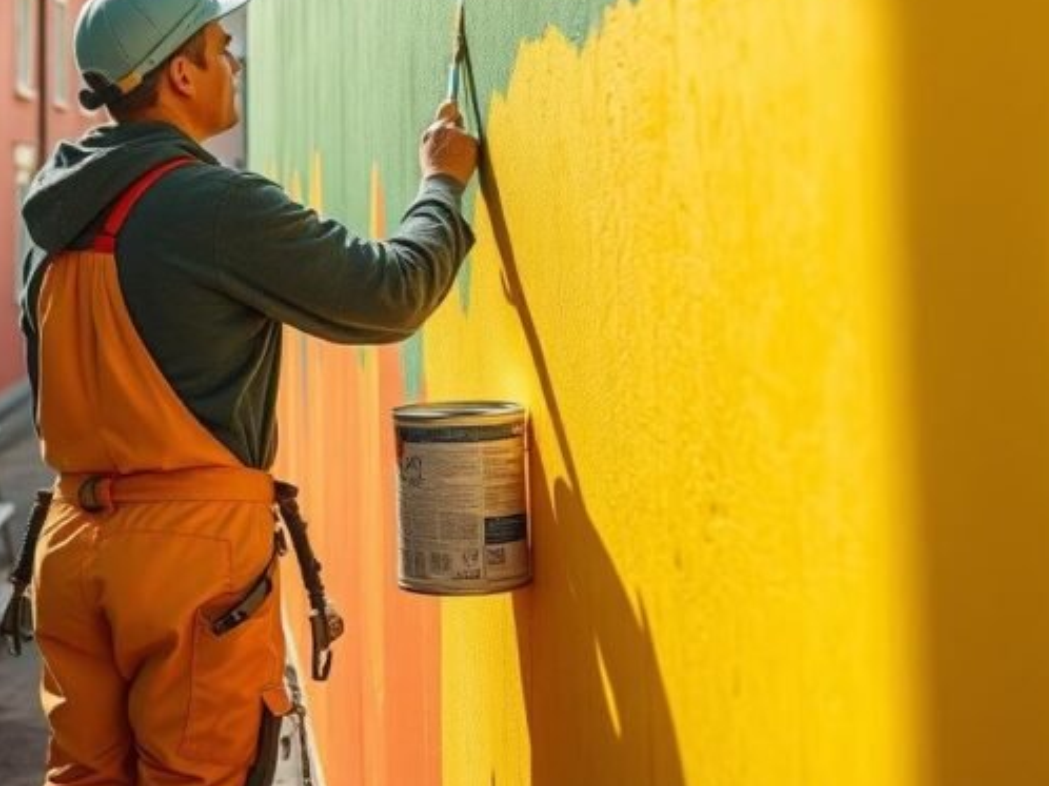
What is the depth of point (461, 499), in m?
2.24
